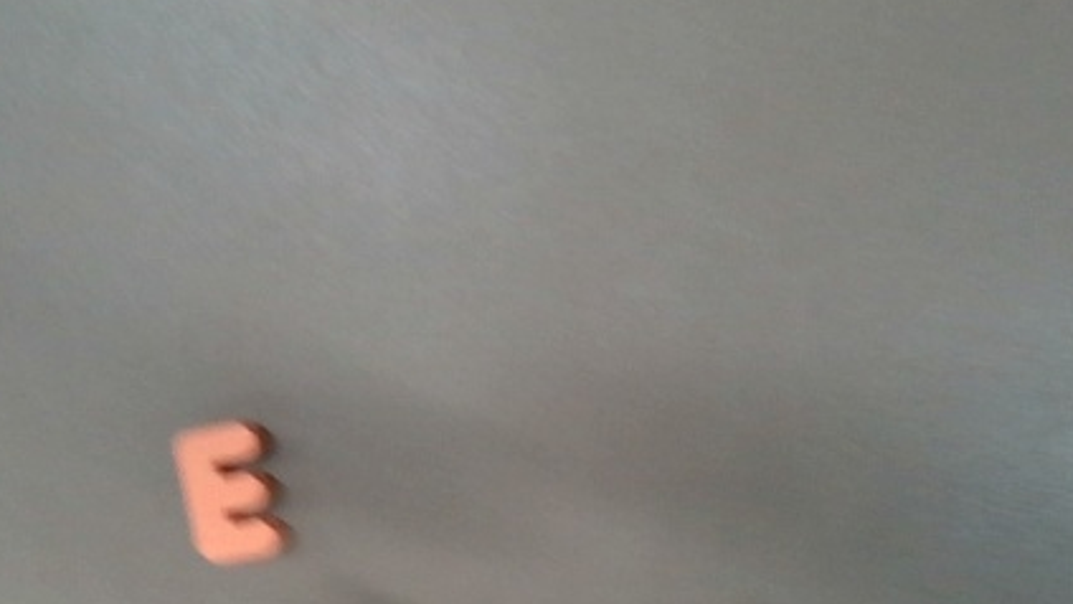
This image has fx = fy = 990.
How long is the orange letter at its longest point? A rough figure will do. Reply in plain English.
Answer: The longest visible dimension of the orange letter is 33 millimeters.
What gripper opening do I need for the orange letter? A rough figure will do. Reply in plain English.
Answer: Side to side, the width of the orange letter is about 22 millimeters.
